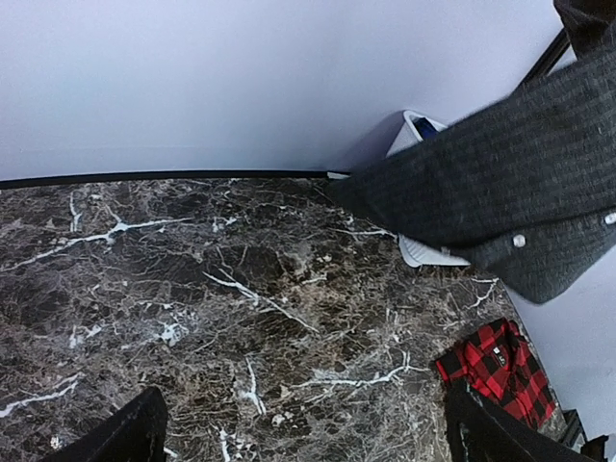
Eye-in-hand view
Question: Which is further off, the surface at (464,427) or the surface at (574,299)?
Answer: the surface at (574,299)

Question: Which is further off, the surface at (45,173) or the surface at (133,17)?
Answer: the surface at (45,173)

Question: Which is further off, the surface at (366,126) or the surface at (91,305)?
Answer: the surface at (366,126)

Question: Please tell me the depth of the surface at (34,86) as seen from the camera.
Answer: roughly 28.9 cm

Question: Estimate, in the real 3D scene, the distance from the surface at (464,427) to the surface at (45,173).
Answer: roughly 56.9 cm

